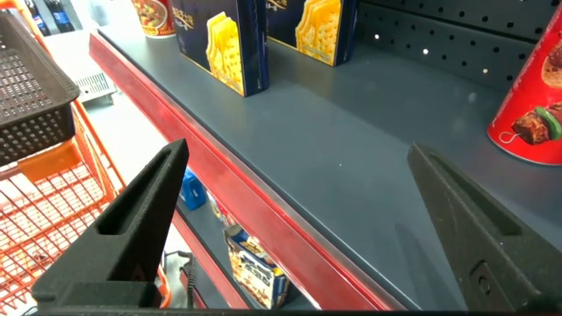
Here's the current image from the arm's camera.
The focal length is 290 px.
Question: For my depth test, please say which of the surface at (93, 246) and the surface at (522, 84) is the farther object.
Answer: the surface at (522, 84)

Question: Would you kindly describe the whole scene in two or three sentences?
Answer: A gripper with two dark fingers is held over a grey shelf with a red front edge. Dark blue boxes picturing crackers and red containers stand on the shelf, with more items on a lower level. On the left there are an orange wire basket or cart and a dark plastic basket.

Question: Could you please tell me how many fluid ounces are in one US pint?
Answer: There are 16 US fluid ounces in one US pint.

Question: So how far away from us is the grey shelf at (351, 132) in this picture?
Answer: approx. 25.1cm

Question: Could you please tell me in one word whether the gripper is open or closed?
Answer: Open

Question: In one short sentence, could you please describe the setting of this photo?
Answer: It shows store-style shelving with packaged food on it.

Question: In this image, which is closer: the red cup at (531, 104) or the surface at (126, 83)?
Answer: the red cup at (531, 104)

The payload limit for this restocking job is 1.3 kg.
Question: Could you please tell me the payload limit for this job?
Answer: The payload limit for this job is 1.3 kg.

